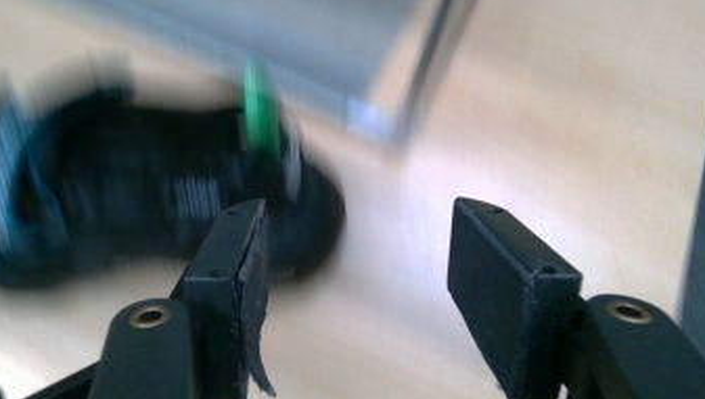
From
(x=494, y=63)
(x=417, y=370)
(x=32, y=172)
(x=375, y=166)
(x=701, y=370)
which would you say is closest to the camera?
(x=701, y=370)

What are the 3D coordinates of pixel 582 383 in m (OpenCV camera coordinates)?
(0.034, 0.027, 0.069)

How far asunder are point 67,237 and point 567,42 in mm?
289

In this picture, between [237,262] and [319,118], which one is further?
[319,118]

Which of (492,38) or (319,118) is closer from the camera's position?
(319,118)

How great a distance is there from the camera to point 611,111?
0.886 ft

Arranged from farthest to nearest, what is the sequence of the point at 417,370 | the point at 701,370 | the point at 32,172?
the point at 417,370 → the point at 32,172 → the point at 701,370

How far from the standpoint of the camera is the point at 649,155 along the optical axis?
0.260m

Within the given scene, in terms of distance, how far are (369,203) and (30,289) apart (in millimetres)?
155

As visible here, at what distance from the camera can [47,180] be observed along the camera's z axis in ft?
0.430

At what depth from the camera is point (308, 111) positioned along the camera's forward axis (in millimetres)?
247

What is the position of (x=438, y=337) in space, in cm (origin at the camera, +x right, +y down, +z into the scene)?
(3.8, 6.2, 20.8)

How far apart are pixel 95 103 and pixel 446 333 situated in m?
0.171

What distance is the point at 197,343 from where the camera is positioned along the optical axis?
0.069m

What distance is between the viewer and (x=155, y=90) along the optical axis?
0.797 ft

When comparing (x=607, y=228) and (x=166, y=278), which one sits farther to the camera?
(x=607, y=228)

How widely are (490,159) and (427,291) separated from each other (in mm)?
82

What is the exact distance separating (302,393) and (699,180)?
238 millimetres

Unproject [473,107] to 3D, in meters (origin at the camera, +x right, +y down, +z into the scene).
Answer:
(0.068, -0.052, 0.261)

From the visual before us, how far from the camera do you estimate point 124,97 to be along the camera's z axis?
156 mm

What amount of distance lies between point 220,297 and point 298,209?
0.122 m

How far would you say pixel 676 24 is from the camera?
0.303 meters

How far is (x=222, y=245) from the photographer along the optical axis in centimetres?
8.0
